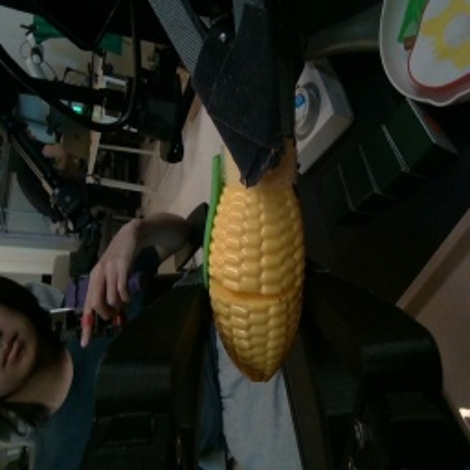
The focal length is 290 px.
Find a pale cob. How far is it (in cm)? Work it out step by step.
Pixel: (257, 265)
Endpoints: (210, 262), (303, 262)
Size in pixels = 303 − 210 = 93 px
Physical size ≈ 3.2 cm
Distance = focal length × physical size ÷ size in pixels = 290 × 3.2 ÷ 93 = 10.0 cm
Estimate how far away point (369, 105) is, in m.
0.267
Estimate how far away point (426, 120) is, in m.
0.197
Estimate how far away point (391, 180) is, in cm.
21.1
